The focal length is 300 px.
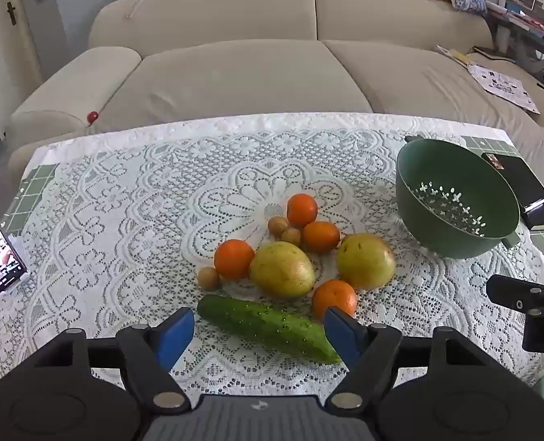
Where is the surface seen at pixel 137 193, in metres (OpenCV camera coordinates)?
(-0.216, -0.046, 0.454)

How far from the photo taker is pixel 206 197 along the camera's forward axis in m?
0.44

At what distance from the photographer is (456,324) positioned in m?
0.30

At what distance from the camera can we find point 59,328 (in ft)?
0.97

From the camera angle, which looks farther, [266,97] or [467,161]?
[266,97]

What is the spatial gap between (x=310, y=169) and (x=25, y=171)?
66.6cm

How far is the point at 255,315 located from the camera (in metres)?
0.28

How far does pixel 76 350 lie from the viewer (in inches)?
2.71

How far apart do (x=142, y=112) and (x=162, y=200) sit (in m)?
0.36

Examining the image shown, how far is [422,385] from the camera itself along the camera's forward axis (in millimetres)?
59

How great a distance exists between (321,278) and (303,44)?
37.25 inches

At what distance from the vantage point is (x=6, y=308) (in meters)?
0.30

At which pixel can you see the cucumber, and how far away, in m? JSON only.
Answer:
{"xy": [272, 329], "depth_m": 0.273}

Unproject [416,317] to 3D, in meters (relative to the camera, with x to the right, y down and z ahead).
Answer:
(0.168, 0.110, 0.309)

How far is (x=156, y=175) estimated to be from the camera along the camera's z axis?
1.583 feet

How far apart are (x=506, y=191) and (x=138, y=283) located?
20.95 inches

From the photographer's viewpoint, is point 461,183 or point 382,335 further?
point 461,183

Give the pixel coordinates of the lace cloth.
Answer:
(115,197)

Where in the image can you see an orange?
(334, 299)

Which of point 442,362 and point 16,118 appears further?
point 16,118
